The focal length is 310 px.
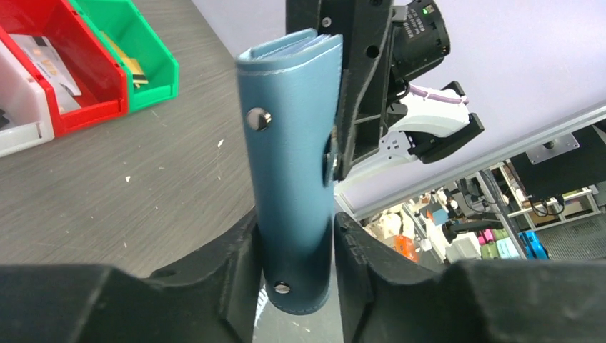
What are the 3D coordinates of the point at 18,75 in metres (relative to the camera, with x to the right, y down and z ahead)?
(-0.328, -0.113, 0.354)

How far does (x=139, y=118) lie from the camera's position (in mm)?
548

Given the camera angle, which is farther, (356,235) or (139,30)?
(139,30)

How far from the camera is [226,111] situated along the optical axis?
751mm

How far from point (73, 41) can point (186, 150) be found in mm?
240

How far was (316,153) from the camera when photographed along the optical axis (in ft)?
0.325

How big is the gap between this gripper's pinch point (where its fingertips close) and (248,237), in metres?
0.050

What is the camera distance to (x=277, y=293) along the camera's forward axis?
123mm

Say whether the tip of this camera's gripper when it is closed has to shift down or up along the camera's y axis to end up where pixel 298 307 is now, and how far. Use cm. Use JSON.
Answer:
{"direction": "down", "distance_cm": 3.7}

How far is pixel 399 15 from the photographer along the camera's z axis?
0.194m

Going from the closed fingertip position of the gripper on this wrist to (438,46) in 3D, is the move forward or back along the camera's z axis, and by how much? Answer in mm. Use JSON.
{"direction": "forward", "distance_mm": 109}

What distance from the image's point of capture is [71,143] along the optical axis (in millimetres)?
437

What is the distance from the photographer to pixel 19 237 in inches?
13.79

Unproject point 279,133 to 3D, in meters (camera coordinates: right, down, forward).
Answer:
(-0.007, -0.012, 0.089)

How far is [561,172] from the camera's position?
0.861 m

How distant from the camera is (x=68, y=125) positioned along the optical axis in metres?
0.408

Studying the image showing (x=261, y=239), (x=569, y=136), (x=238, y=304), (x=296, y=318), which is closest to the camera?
(x=238, y=304)

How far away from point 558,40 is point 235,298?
880mm

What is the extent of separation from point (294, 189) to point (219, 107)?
689 mm

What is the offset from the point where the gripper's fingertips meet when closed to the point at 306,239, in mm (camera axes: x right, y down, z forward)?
(4, 6, -39)

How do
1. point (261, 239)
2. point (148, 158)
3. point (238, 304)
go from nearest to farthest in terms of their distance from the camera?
point (238, 304) < point (261, 239) < point (148, 158)

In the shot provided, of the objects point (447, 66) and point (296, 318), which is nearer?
point (296, 318)

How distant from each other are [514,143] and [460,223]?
2.498ft

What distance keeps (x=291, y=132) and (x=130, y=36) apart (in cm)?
61.6

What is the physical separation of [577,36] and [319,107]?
2.797 ft

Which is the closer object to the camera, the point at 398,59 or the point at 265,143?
the point at 265,143

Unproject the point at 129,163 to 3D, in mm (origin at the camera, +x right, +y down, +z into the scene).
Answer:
(-279, -16, 495)
